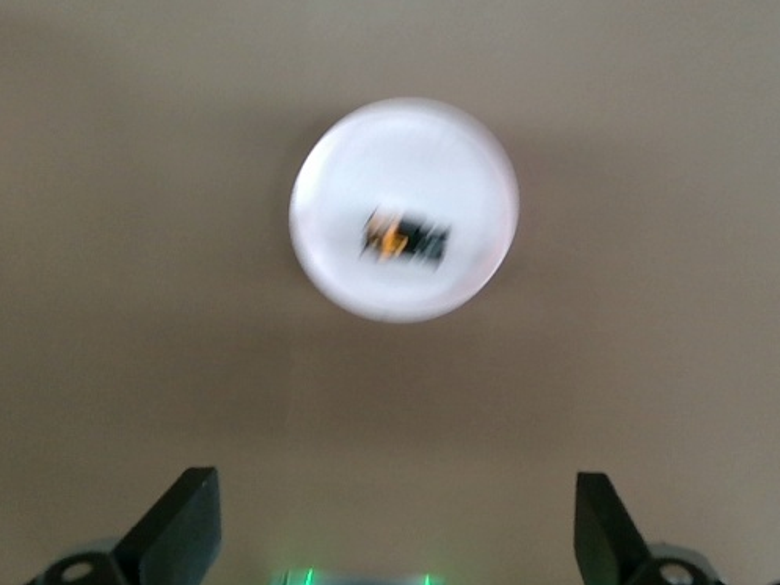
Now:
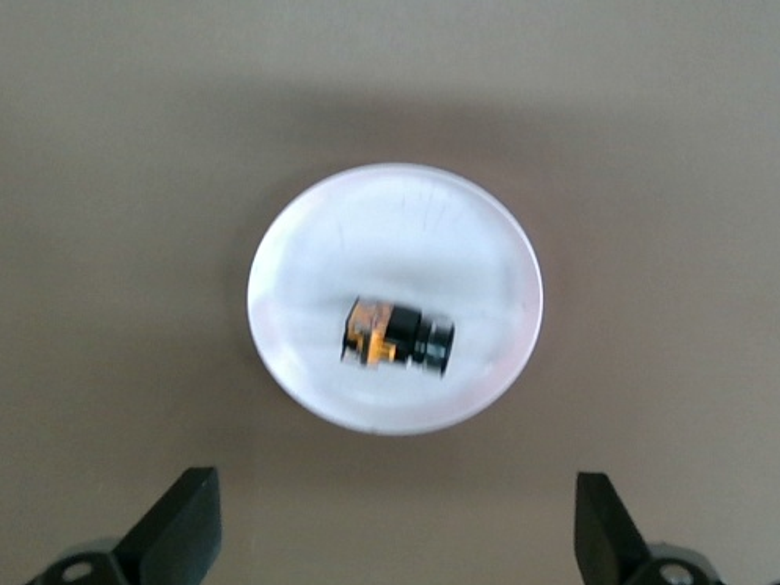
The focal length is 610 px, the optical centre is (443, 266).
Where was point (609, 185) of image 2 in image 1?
[566, 125]
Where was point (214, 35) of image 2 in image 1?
[275, 5]
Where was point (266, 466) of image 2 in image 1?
[300, 347]
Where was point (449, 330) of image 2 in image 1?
[445, 230]
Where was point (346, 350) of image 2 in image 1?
[365, 249]
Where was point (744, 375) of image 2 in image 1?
[674, 280]
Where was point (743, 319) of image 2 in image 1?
[671, 233]
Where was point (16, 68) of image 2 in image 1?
[129, 28]
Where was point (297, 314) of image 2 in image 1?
[329, 221]
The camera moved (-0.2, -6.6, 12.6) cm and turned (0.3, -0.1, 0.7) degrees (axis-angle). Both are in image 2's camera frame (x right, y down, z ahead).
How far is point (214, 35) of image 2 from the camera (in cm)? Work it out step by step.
Same point in image 1: (275, 5)
Lens distortion: small
With the camera's turn undone = (275, 5) rotated by (-0.3, 0.1, -0.7) degrees = (273, 11)
Parallax in x = 273 - 214 = 59 px
Pixels from centre = 273 - 443 = -170 px
Depth = (focal length * move right - pixels from centre * move ahead) / parallax = (610 * (-0.2) - (-170) * 12.6) / 59 = (-122 - (-2142)) / 59 = 2020 / 59 = 34.2 cm
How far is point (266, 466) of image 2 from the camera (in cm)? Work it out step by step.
Same point in image 1: (300, 347)
Lens distortion: small
With the camera's turn undone = (300, 347) rotated by (-0.3, 0.1, -0.7) degrees = (302, 352)
Parallax in y = 352 - 466 = -114 px
Pixels from centre = 352 - 266 = 86 px
Depth = (focal length * move down - pixels from centre * move ahead) / parallax = (610 * (-6.6) - 86 * 12.6) / (-114) = (-4026 - 1083.6) / (-114) = -5109.6 / (-114) = 44.8 cm
